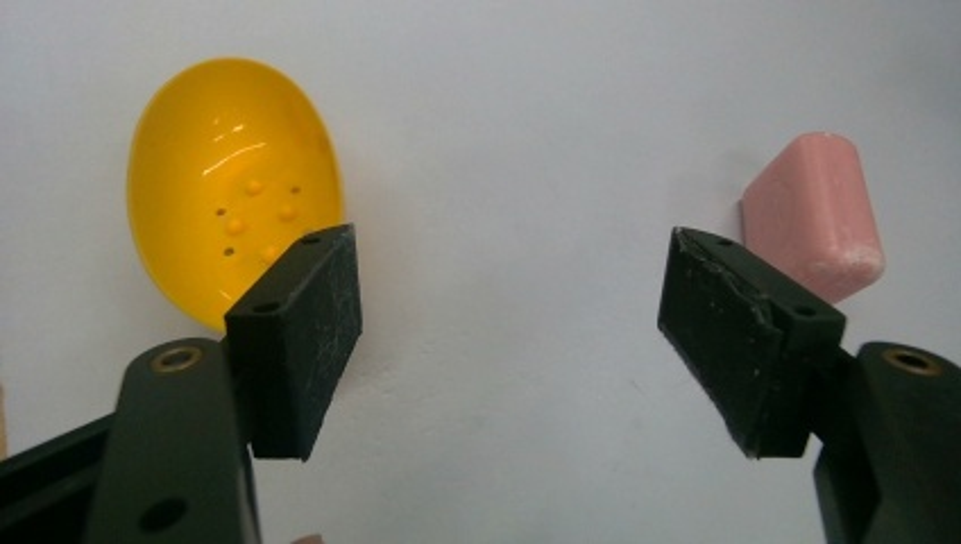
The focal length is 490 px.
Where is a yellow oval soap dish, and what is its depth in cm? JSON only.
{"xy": [232, 189], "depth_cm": 21.2}
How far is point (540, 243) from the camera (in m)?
0.24
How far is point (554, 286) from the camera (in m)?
0.23
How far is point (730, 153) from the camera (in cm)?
28.6
